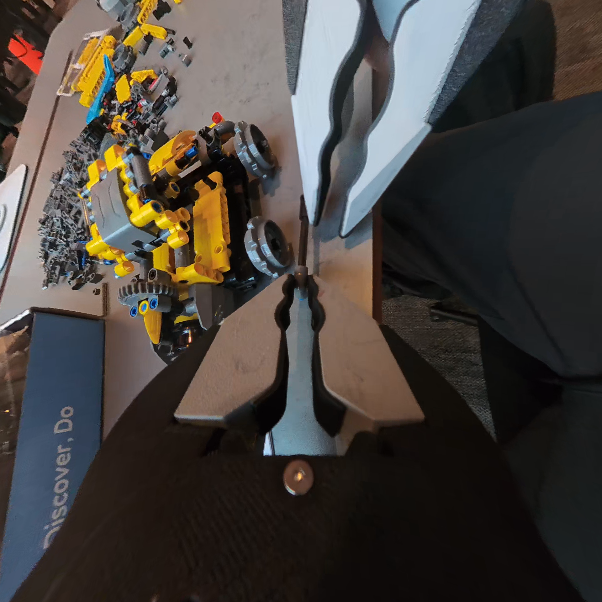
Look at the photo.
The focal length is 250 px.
If I'm looking through this camera, how far away is the thin black rod at (302, 240) (meters)?

0.154 meters

If I'm looking through this camera, how far away is the table at (244, 65) (meters)?

0.247 meters

If I'm looking through this camera, how far away is the spot at pixel (538, 497) (meters)?

0.205 meters

If I'm looking through this camera, how far away is the yellow toy vehicle at (182, 221) (meters)?

0.141 meters

If I'm looking through this camera, how far away is the spot at pixel (287, 293) (meters)?

0.119 meters

If I'm looking through this camera, how far away is the spot at pixel (447, 278) (meters)?

0.262 meters

what is distance of the spot at pixel (95, 211) to the camera
Report lengths in meters.

0.136 meters

